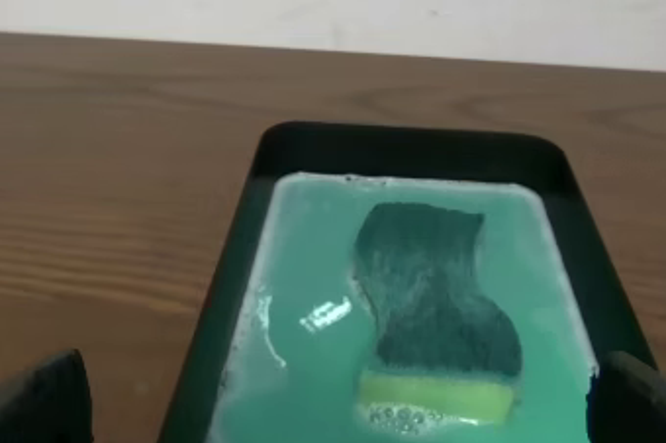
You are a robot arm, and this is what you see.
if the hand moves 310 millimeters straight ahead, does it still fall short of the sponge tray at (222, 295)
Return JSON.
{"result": false}

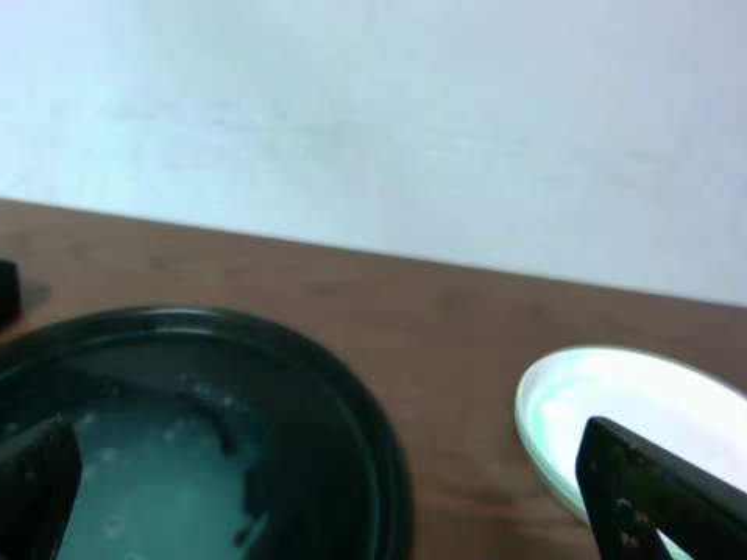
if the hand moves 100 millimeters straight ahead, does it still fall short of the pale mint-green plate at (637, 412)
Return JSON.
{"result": true}

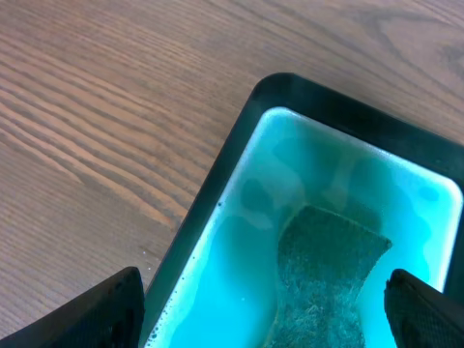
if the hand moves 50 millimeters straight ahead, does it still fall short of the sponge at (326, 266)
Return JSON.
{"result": true}

